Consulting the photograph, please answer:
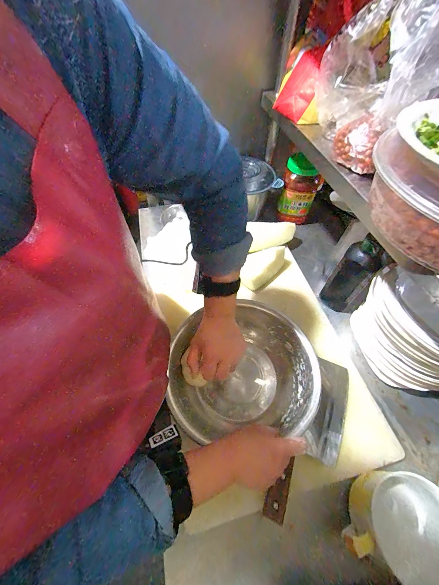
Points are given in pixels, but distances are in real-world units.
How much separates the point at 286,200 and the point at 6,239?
2.260 ft

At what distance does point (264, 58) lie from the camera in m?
0.595

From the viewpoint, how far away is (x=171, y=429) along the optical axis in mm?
342

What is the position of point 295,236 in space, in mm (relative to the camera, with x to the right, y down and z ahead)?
(240, -176, 751)

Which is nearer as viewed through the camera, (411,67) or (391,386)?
(411,67)

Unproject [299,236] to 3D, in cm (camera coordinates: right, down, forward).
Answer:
(25.1, -17.7, 74.9)

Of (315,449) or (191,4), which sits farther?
(191,4)

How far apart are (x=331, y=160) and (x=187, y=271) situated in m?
0.381

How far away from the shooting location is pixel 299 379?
46.2 centimetres

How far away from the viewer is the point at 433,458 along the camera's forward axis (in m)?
0.443

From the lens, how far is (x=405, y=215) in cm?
27.9

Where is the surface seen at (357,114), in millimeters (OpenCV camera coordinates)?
(256, -330, 441)

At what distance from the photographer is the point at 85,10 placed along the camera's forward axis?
0.480 ft

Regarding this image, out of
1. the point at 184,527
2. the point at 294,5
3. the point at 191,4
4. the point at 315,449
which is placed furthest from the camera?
the point at 191,4

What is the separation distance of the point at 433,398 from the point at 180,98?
68.2 cm

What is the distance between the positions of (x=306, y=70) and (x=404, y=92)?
240 millimetres

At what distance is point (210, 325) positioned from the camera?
0.415 meters

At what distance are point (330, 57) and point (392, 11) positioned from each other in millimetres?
85

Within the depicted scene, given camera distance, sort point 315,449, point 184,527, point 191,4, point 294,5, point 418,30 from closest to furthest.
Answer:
point 418,30
point 184,527
point 315,449
point 294,5
point 191,4

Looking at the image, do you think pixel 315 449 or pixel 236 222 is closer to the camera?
pixel 236 222

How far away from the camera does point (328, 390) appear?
48.9 cm

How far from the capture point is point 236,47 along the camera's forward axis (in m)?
0.626

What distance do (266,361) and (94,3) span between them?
518 mm
